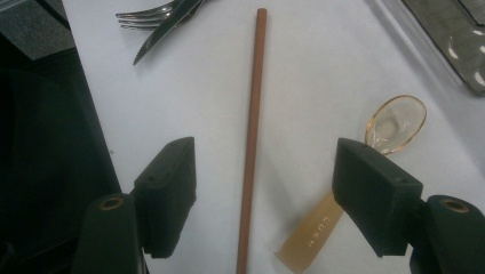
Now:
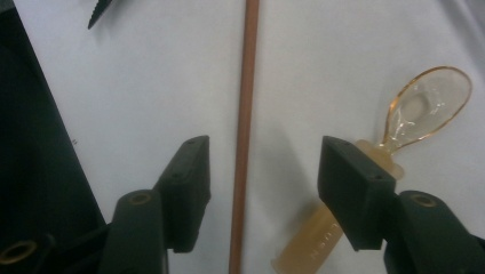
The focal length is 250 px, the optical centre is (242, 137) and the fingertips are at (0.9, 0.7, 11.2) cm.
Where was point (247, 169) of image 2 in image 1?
[253, 176]
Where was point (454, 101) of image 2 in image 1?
[415, 120]
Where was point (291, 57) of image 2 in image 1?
[289, 88]
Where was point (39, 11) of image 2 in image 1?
[95, 52]
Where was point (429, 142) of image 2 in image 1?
[400, 154]
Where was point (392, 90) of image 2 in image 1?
[369, 114]
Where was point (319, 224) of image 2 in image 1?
[313, 219]
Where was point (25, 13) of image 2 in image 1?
[84, 53]
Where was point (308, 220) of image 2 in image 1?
[305, 218]
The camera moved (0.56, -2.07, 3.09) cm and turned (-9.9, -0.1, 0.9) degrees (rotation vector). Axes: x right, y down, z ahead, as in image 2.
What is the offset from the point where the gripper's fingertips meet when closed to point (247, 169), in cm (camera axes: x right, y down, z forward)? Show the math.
Match in image 1: (253, 176)
Lens distortion: small
With the camera's turn undone = (253, 176) rotated by (9.9, 0.1, -0.9) degrees = (254, 132)
Shift in y = 132 - 169 = -37 px
Pixels from centre = 132 - 137 = -5 px
Depth = (focal length × move down - pixels from centre × move ahead) / shift = (250 × (-2.07) - (-5) × 3.09) / (-37) = (-517.5 - (-15.45)) / (-37) = -502.05 / (-37) = 13.6 cm
Right of the camera = (x - centre x) × depth / focal length = (247 - 242) × 13.6 / 250 = 0.3 cm
Down from the camera = (y - centre y) × depth / focal length = (169 - 137) × 13.6 / 250 = 1.7 cm
From the fingertips = (right, down, depth) - fingertips = (0.3, 1.7, 13.6) - (0.9, 0.7, 11.2) = (-0.6, 1.0, 2.4) cm
Between the fingers? no
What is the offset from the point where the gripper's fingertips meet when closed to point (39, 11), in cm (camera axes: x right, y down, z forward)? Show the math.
Match in image 1: (95, 52)
Lens distortion: small
With the camera's turn undone = (95, 52) rotated by (9.9, 0.1, -0.9) degrees = (82, 3)
Shift in x = 82 - 39 = 43 px
Pixels from centre = 82 - 242 = -160 px
Depth = (focal length × move right - pixels from centre × move ahead) / shift = (250 × 0.56 - (-160) × 3.09) / 43 = (140 - (-494.4)) / 43 = 634.4 / 43 = 14.8 cm
Right of the camera = (x - centre x) × depth / focal length = (39 - 242) × 14.8 / 250 = -12.0 cm
Down from the camera = (y - centre y) × depth / focal length = (11 - 137) × 14.8 / 250 = -7.5 cm
From the fingertips = (right, down, depth) - fingertips = (-12.0, -7.5, 14.8) - (0.9, 0.7, 11.2) = (-12.9, -8.2, 3.6) cm
Between the fingers? no
